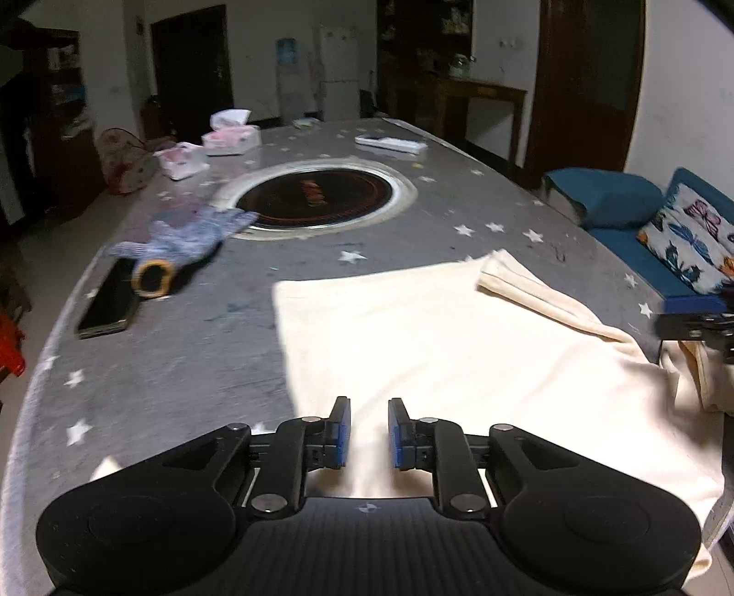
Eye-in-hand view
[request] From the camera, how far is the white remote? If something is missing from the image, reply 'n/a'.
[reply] Roughly 641 millimetres
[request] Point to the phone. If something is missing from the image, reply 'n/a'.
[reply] (109, 303)
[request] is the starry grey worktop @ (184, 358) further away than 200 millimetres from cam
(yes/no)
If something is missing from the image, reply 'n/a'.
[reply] Yes
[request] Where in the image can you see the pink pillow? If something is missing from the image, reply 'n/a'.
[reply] n/a
